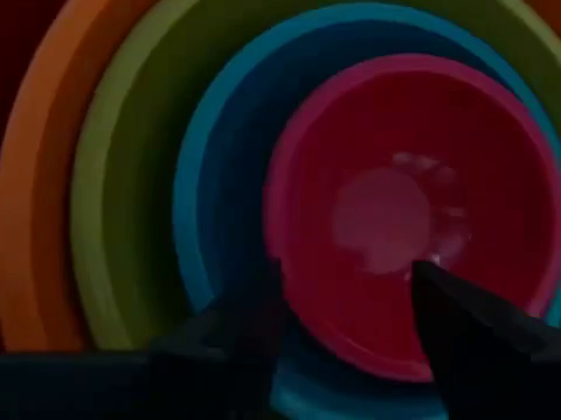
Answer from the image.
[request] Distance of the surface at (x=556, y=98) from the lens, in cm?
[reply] 15 centimetres
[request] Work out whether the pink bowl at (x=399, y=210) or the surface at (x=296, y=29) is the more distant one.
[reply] the pink bowl at (x=399, y=210)
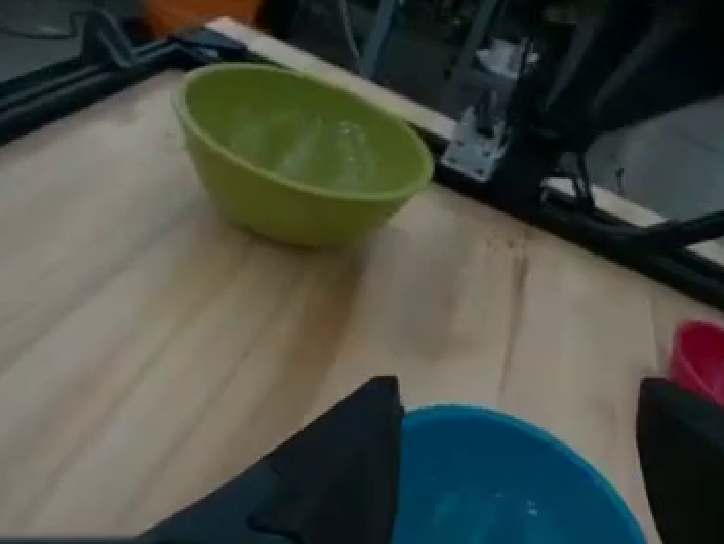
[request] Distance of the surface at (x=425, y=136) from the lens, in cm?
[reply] 72 centimetres
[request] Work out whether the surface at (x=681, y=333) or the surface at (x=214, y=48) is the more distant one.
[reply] the surface at (x=214, y=48)
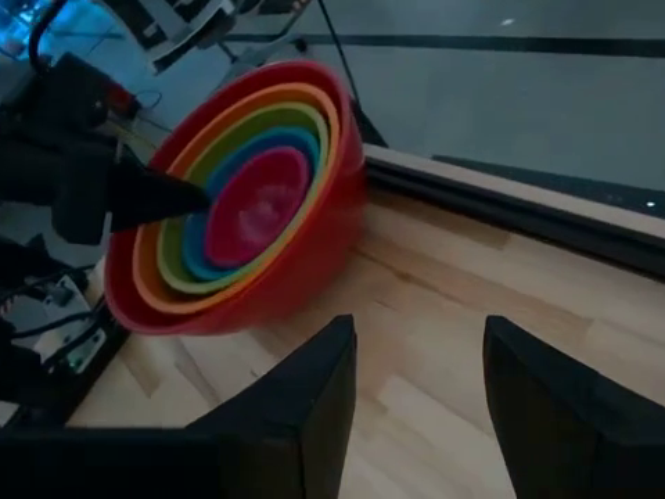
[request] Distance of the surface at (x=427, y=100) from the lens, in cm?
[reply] 178 centimetres
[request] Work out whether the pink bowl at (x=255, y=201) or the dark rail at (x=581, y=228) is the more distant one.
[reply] the pink bowl
